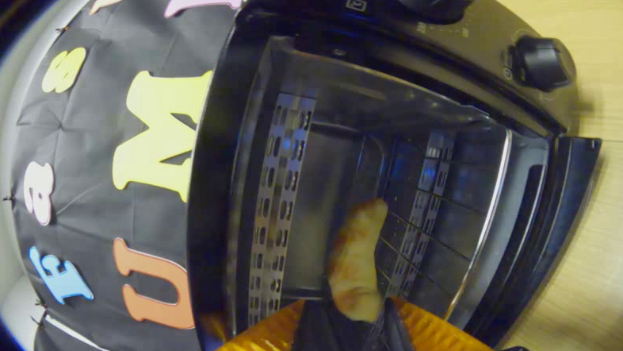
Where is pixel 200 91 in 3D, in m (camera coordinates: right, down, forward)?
(-0.268, -0.230, 0.533)

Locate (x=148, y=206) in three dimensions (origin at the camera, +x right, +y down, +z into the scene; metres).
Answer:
(-0.417, 0.074, 0.543)

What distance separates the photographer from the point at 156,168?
54.3cm

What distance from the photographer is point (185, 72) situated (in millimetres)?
526

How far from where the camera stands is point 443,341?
2.93 inches

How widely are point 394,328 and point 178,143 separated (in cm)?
59.9

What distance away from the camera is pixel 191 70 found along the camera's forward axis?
0.525 m

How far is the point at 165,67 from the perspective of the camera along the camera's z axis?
0.521m

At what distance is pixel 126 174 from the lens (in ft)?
1.752

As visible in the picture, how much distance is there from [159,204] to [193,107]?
0.274 m

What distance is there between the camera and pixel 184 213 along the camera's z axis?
0.551 metres

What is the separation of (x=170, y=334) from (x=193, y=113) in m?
0.661

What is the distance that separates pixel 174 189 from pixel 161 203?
0.189 ft

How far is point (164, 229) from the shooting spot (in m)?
0.546
